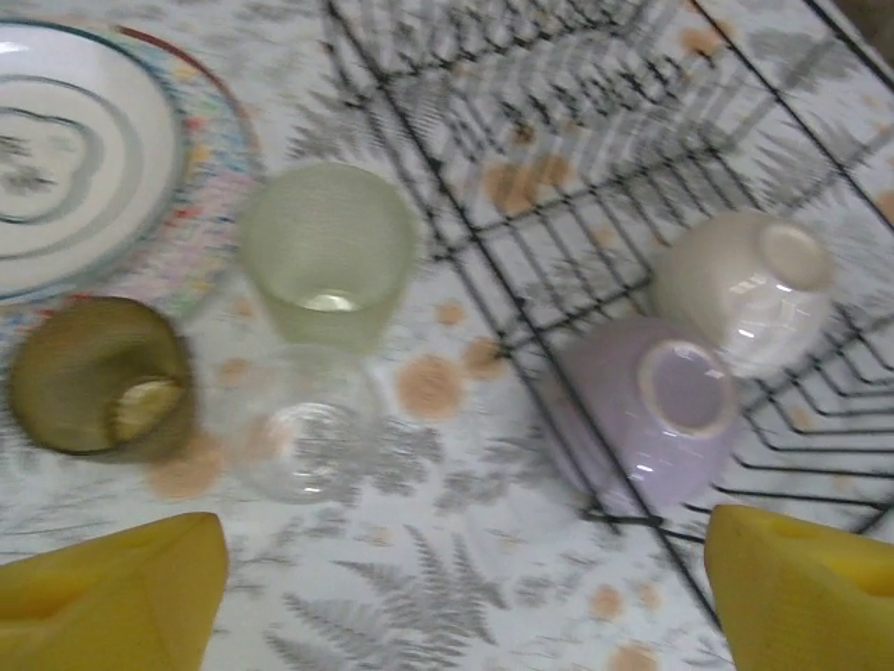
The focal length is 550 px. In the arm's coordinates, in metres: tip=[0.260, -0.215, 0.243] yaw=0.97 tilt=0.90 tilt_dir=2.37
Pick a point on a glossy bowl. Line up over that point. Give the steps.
Glossy bowl: pixel (746, 278)
Where the gripper would land: (377, 572)
Error right in the picture ≈ 0.204 m
Error up in the picture ≈ 0.155 m
Picture right, in the arm's axes = (cos(yaw), sin(yaw)) = (cos(0.97), sin(0.97)) = (0.565, 0.825)
Picture up, in the arm's axes = (-sin(yaw), cos(yaw)) = (-0.825, 0.565)
Move = error right * picture right + error up * picture up = 0.204 * (0.565, 0.825) + 0.155 * (-0.825, 0.565) = (-0.013, 0.256) m
Goal = tip + move = (0.260, -0.215) + (-0.013, 0.256) = (0.247, 0.041) m
Length of the move = sqrt((-0.013)^2 + 0.256^2) = 0.256 m
Lined up to begin with (within 0.02 m)? 0.256 >= 0.02, so no
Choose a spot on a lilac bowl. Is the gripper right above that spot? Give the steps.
Lilac bowl: pixel (653, 385)
Where the gripper would land: (377, 572)
Error right in the picture ≈ 0.128 m
Error up in the picture ≈ 0.083 m
Picture right, in the arm's axes = (cos(yaw), sin(yaw)) = (cos(0.97), sin(0.97)) = (0.565, 0.825)
Picture up, in the arm's axes = (-sin(yaw), cos(yaw)) = (-0.825, 0.565)
Move = error right * picture right + error up * picture up = 0.128 * (0.565, 0.825) + 0.083 * (-0.825, 0.565) = (0.004, 0.152) m
Goal = tip + move = (0.260, -0.215) + (0.004, 0.152) = (0.264, -0.063) m
Length of the move = sqrt(0.004^2 + 0.152^2) = 0.152 m
Lined up (within 0.02 m)? 0.152 >= 0.02, so no
